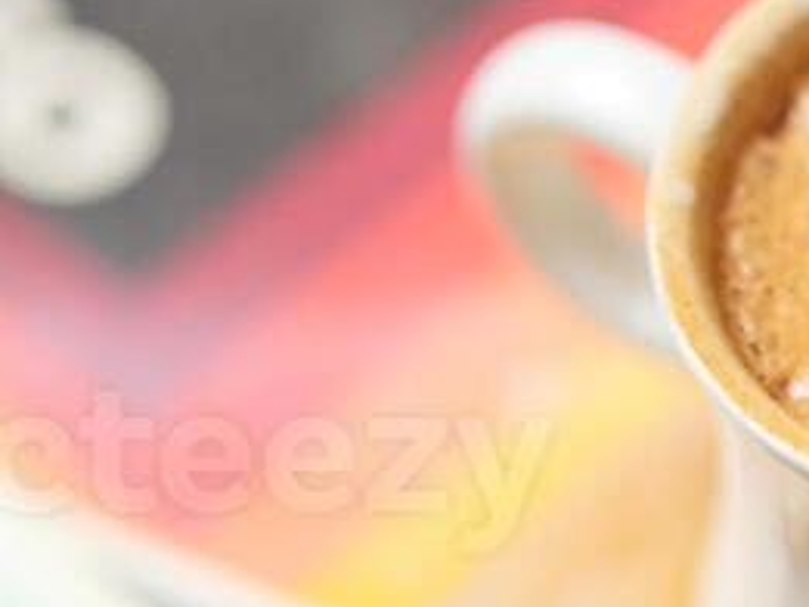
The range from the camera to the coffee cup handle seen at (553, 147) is 37 centimeters.
